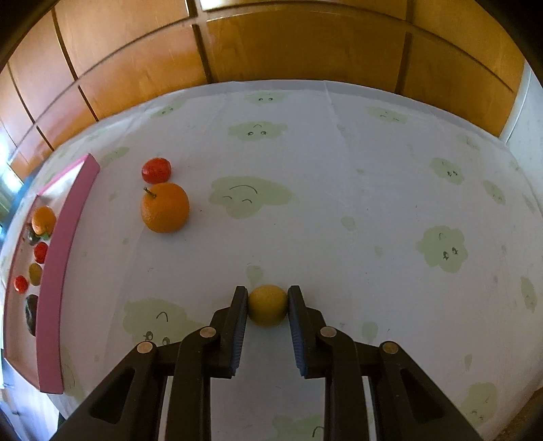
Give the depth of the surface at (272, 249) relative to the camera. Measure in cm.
14.4 centimetres
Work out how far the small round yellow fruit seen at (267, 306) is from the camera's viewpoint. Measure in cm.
10.8 centimetres
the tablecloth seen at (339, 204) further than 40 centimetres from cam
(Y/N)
N
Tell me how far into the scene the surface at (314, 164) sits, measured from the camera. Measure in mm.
183 millimetres
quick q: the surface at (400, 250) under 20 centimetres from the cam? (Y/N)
Y
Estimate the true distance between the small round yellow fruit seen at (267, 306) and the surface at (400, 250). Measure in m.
0.108 metres
